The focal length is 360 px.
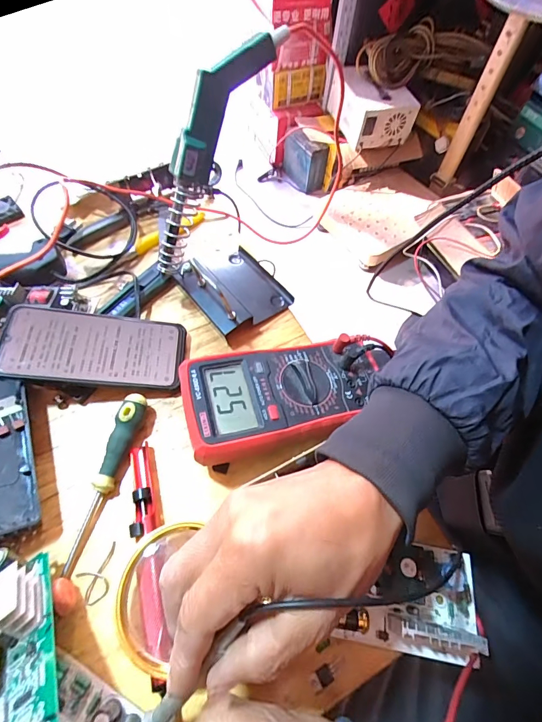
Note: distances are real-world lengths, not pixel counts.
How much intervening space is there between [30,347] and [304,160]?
4.187ft

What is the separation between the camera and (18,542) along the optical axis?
0.949 ft

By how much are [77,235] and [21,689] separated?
425 mm

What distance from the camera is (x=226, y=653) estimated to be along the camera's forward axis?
0.611 feet

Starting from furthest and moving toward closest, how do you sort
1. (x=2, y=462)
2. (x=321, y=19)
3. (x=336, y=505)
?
(x=321, y=19)
(x=2, y=462)
(x=336, y=505)

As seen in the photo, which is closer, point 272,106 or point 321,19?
point 321,19

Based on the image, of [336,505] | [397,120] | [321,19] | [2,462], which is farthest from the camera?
[397,120]

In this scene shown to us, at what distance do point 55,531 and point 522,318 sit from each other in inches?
15.30

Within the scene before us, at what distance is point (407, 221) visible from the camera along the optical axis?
121.5 centimetres

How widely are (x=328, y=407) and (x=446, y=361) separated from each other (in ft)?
0.361

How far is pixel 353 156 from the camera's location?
48.80 inches

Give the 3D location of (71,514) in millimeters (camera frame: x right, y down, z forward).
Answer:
(-165, 127, 302)

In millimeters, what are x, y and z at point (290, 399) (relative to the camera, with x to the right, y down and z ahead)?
(17, 33, 317)

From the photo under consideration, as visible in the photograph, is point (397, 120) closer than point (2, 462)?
No

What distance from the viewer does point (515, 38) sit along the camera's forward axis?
950 millimetres

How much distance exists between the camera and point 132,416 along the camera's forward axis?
12.62 inches

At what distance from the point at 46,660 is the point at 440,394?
11.07 inches

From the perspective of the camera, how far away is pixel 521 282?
274 millimetres

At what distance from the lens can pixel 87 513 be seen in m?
0.304

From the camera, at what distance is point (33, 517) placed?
29.6 centimetres

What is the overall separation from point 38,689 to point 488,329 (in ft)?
1.163

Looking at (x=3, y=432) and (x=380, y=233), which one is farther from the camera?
(x=380, y=233)

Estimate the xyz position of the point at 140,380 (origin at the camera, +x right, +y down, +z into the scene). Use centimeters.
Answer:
(-12.5, 1.8, 34.6)
